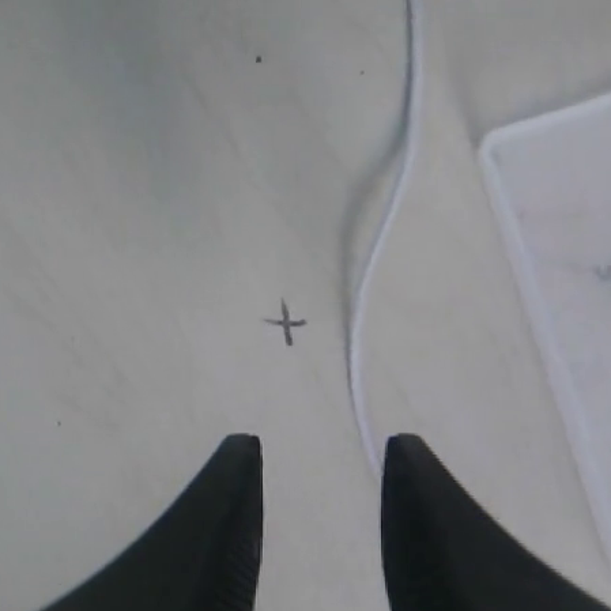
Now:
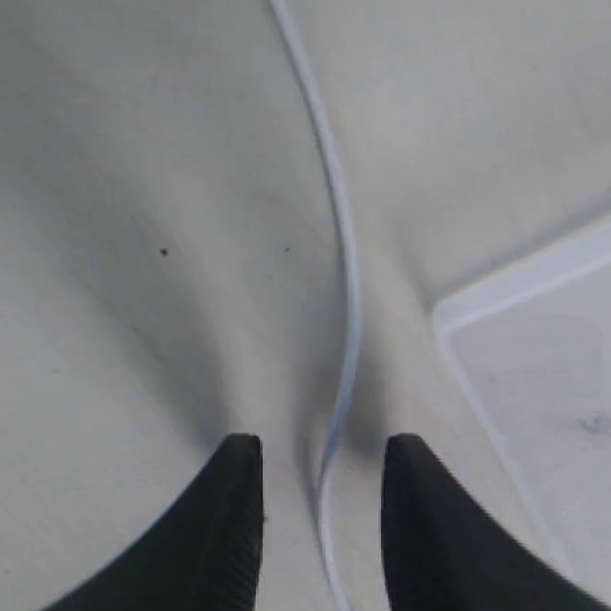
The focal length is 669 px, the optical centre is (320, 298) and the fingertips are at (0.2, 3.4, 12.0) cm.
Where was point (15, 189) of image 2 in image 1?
out of view
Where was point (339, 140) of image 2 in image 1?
out of view
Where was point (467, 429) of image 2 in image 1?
[495, 261]
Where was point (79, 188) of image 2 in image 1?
out of view
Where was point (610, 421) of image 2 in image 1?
out of view
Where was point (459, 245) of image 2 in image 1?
[510, 88]
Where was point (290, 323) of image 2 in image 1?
[354, 141]
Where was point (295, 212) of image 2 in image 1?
[375, 40]
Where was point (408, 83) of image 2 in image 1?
out of view
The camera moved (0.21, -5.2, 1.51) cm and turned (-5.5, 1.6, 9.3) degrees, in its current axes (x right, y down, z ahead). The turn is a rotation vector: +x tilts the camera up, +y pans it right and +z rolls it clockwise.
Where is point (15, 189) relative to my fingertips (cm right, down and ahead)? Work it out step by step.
In image 1: out of view, so can't triangulate
Depth by eye ≈ 11.9 cm
Right of the camera = (x − centre x) × depth ÷ focal length = (15 − 320) × 11.9 ÷ 669 = -5.4 cm
Down from the camera = (y − centre y) × depth ÷ focal length = (189 − 298) × 11.9 ÷ 669 = -1.9 cm
Offset = (right, down, depth) − fingertips = (-5.4, -1.9, 11.9) − (0.2, 3.4, 12.0) = (-5.6, -5.3, -0.1) cm
Between the fingers? no
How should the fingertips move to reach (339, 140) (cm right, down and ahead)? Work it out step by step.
In image 1: out of view, so can't triangulate
Depth by eye ≈ 11.6 cm
Right of the camera = (x − centre x) × depth ÷ focal length = (339 − 320) × 11.6 ÷ 669 = 0.3 cm
Down from the camera = (y − centre y) × depth ÷ focal length = (140 − 298) × 11.6 ÷ 669 = -2.7 cm
Offset = (right, down, depth) − fingertips = (0.3, -2.7, 11.6) − (0.2, 3.4, 12.0) = (0.1, -6.1, -0.4) cm
Between the fingers? no
